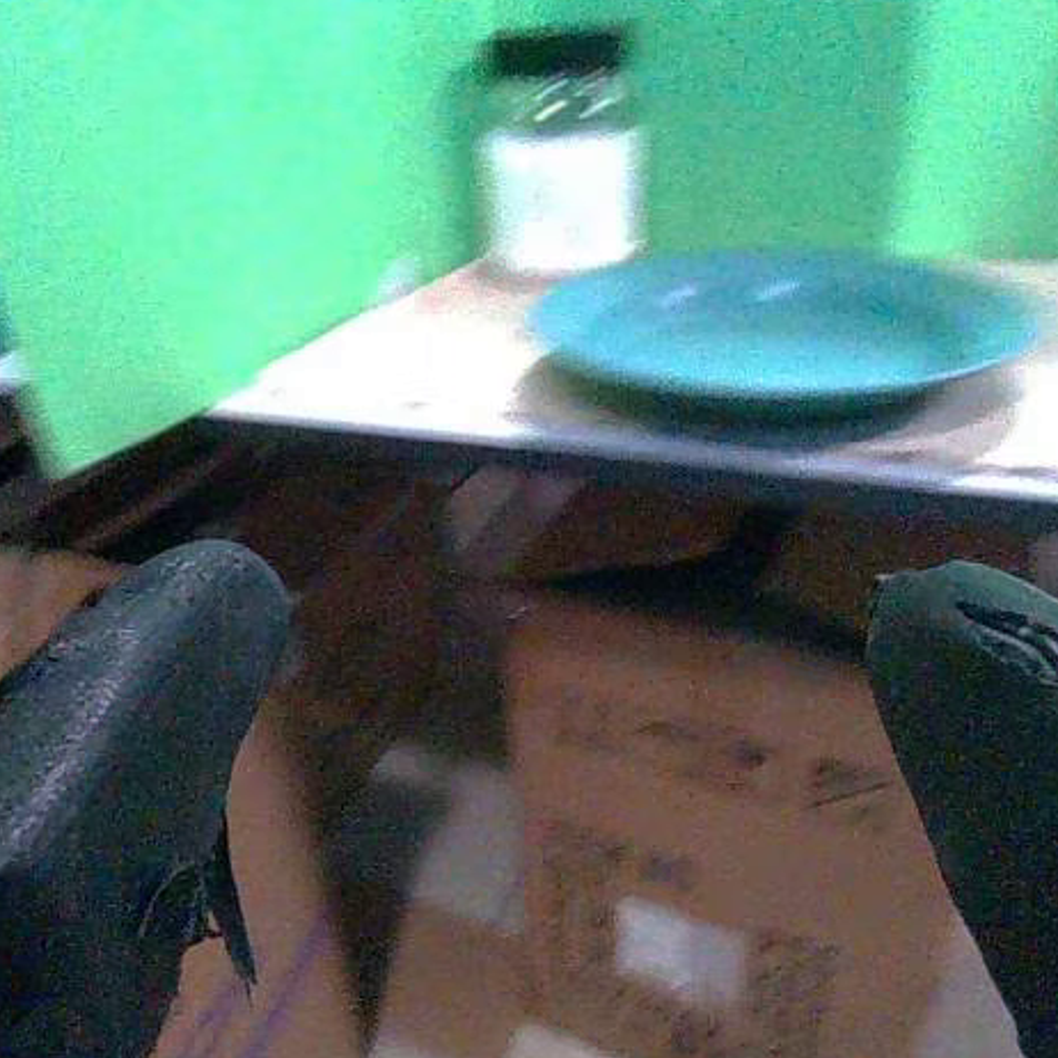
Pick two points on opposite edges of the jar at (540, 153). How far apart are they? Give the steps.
Real span ≈ 10.5 cm
Endpoints: (479, 155), (639, 151)
Span in pixels = √((639 - 479)² + (155 - 151)²) = 160 px
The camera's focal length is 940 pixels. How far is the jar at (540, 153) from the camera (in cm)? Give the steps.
Distance from the camera = focal length × real span / span in pixels = 940 × 10.5 / 160 = 61.7 cm
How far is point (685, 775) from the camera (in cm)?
64.4
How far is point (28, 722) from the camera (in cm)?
6.6
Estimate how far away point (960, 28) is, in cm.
55.2
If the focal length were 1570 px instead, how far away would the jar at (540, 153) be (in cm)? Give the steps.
Distance from the camera = focal length × real span / span in pixels = 1570 × 10.5 / 160 = 103.0 cm
